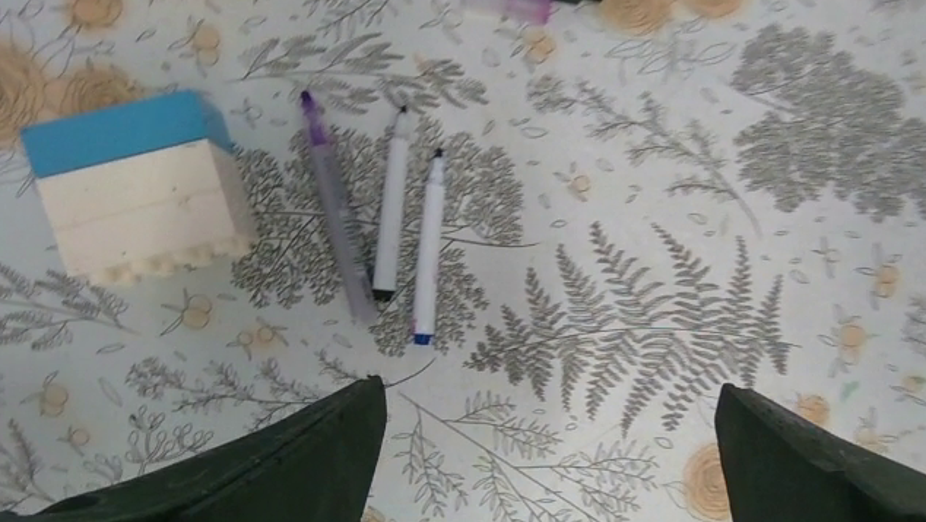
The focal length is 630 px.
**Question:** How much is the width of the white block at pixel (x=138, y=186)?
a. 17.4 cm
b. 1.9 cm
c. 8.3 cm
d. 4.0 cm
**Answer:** b

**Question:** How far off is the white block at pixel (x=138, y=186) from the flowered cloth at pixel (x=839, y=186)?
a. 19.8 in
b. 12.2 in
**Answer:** b

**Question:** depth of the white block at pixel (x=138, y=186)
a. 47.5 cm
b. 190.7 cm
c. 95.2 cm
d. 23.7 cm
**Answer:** d

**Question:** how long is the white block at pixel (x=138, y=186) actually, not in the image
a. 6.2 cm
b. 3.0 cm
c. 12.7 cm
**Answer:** a

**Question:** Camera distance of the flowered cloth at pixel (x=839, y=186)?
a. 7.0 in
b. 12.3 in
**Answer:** b

